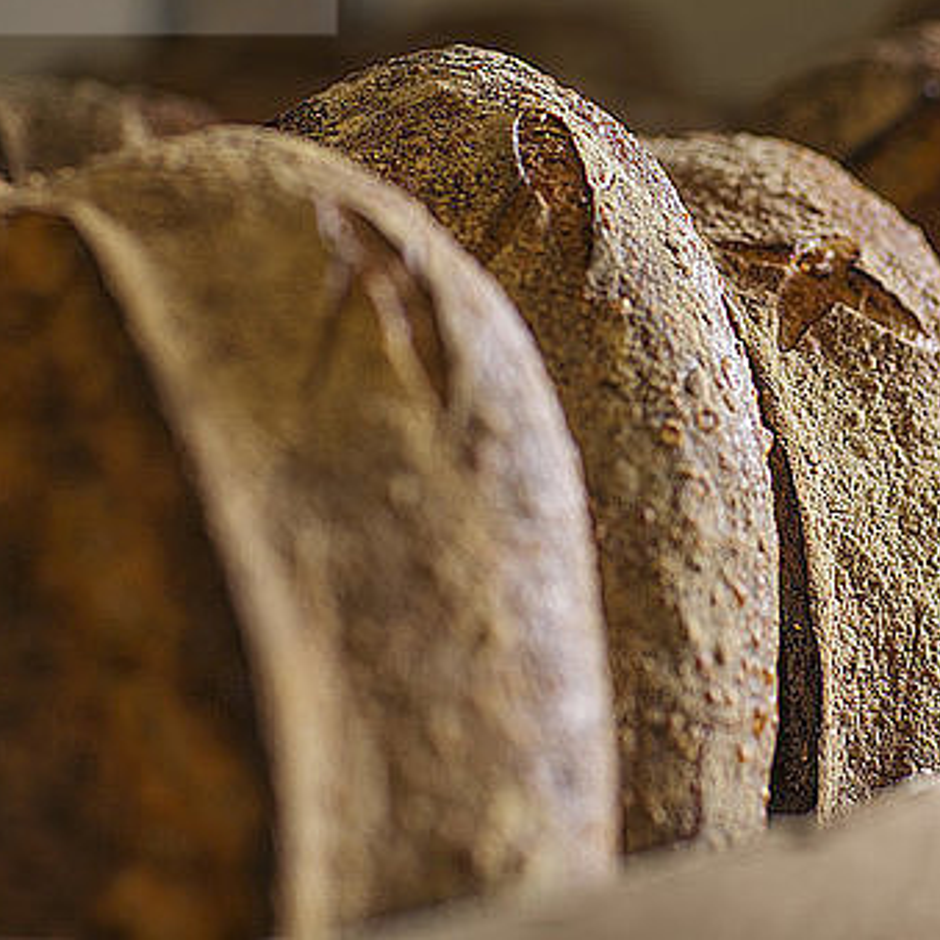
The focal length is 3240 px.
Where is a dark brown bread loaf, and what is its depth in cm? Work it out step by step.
Position in the image: (616, 403)
Opposite edges: (467, 48), (761, 824)
Apparent size = √((761 - 467)² + (824 - 48)²) = 830 px
Real size ≈ 17.0 cm
Depth = focal length · real size / apparent size = 3240 · 17.0 / 830 = 66.4 cm
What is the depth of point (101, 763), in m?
0.545
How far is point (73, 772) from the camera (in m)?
0.546
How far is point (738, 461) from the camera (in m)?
0.666
